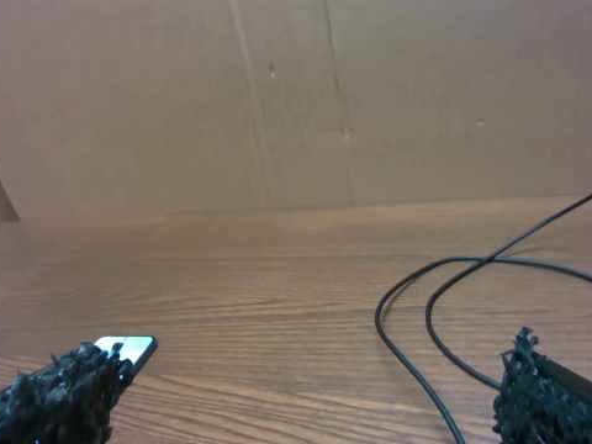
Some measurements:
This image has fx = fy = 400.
Q: Is the point at <36, 68> farther from the camera than the point at <583, 312>, or is it the other way around? Reply in plain English.
A: The point at <36, 68>, it's more distant.
Q: Need depth of the point at <380, 231> from the camera. Use inches. Reply in plain English.
A: That's 22.0 inches.
Q: Give me the range from the camera to the point at <575, 54>. Use inches. Reply in plain English.
A: Depth: 18.6 inches.
